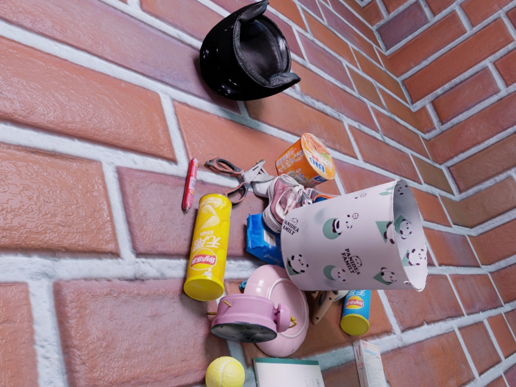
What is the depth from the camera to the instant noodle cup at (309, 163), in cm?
138.4
